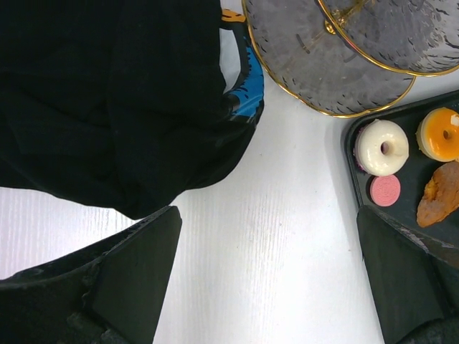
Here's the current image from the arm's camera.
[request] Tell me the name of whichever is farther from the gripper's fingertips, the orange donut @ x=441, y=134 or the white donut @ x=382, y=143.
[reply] orange donut
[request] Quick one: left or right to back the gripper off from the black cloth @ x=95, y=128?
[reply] right
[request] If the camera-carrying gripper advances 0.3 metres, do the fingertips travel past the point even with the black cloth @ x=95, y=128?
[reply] Yep
